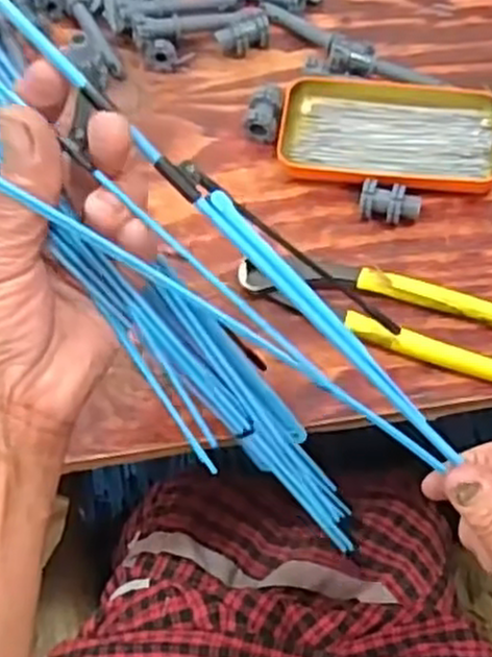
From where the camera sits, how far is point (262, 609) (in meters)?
0.595

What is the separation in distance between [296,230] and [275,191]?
3.4cm

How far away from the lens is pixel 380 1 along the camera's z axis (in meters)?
0.630

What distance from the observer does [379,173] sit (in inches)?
21.16

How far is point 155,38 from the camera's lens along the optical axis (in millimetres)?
592

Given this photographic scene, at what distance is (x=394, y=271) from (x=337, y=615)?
0.262m

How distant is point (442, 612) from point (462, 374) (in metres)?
0.241

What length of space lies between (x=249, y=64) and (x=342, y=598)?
411 mm

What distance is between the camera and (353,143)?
550 millimetres

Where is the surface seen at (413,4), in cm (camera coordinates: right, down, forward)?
(12.9, -24.1, 62.5)

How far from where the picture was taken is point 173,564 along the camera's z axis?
0.642 meters

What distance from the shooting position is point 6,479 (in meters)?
0.329

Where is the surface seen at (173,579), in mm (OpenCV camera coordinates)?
(-58, 202, 623)

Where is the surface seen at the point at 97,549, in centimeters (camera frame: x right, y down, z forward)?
(-19.4, 29.3, 103.6)

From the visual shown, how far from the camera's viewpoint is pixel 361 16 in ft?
2.044

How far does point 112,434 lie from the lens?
46.6cm
